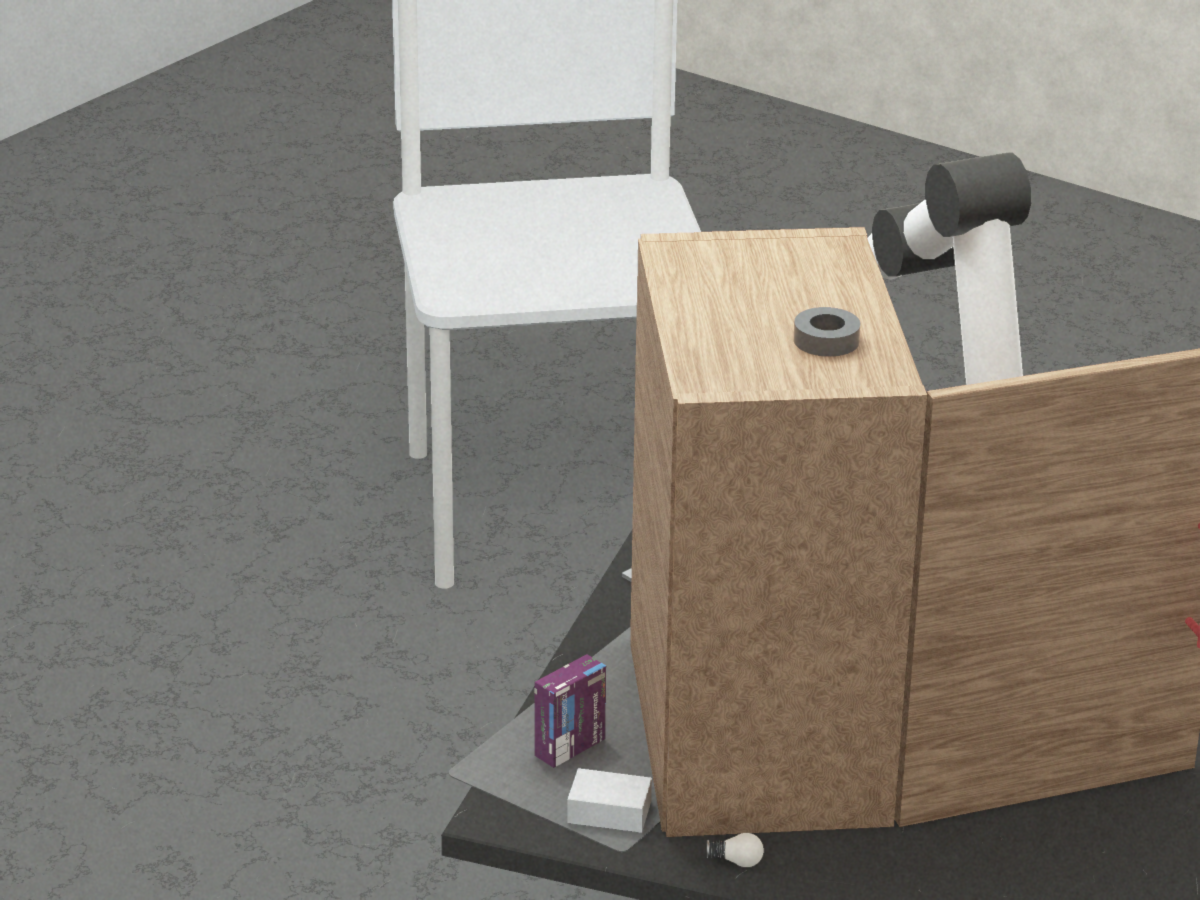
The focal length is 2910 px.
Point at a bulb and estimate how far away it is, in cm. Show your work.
Position in the image: (738, 849)
Endpoints: (707, 850), (762, 850)
Apparent size = 762 − 707 = 55 px
Real size ≈ 5.2 cm
Depth = focal length × real size / apparent size = 2910 × 5.2 / 55 = 275.1 cm
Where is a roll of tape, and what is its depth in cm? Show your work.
Position in the image: (826, 331)
Endpoints: (794, 329), (859, 333)
Apparent size = √((859 − 794)² + (333 − 329)²) = 65 px
Real size ≈ 5.8 cm
Depth = focal length × real size / apparent size = 2910 × 5.8 / 65 = 259.7 cm
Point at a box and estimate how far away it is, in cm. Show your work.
Position in the image: (570, 710)
Endpoints: (570, 663), (570, 758)
Apparent size = 758 − 663 = 95 px
Real size ≈ 9.7 cm
Depth = focal length × real size / apparent size = 2910 × 9.7 / 95 = 297.1 cm
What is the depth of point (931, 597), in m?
2.65
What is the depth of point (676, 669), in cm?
266.6
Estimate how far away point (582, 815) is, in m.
2.77
